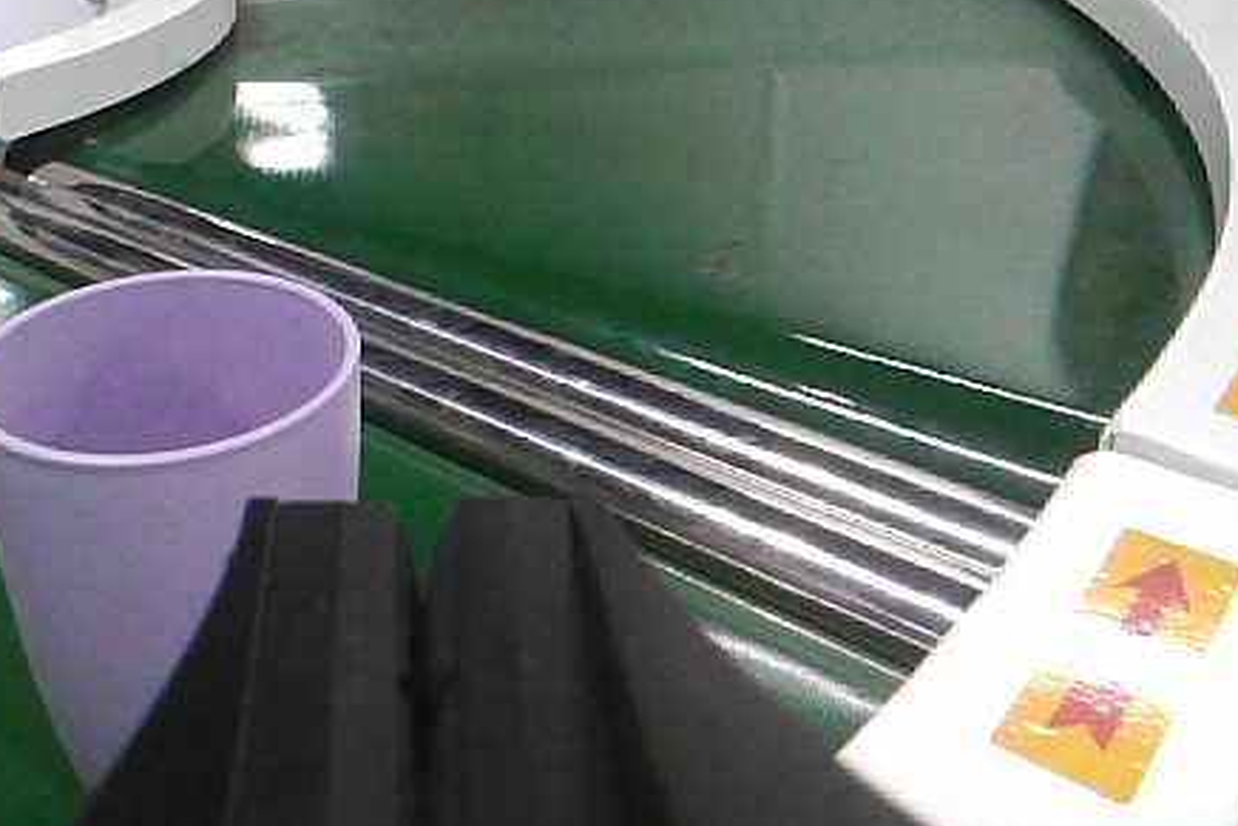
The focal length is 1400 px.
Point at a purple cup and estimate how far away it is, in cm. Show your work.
Location: (143, 529)
Endpoints: (1, 562), (359, 461)
Apparent size = sqrt((359 - 1)^2 + (562 - 461)^2) = 372 px
Actual size: about 6.9 cm
Distance = focal length * actual size / apparent size = 1400 * 6.9 / 372 = 26.0 cm
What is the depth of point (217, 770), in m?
0.08
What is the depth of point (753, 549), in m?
0.38
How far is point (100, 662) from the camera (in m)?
0.26
